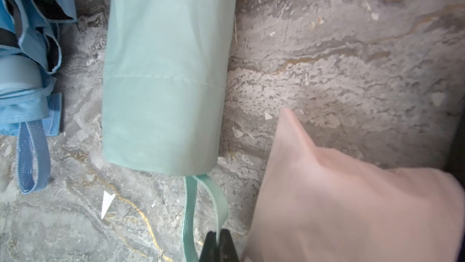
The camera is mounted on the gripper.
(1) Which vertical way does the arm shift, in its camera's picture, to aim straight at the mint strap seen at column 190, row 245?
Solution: down
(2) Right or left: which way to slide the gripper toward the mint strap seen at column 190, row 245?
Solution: left
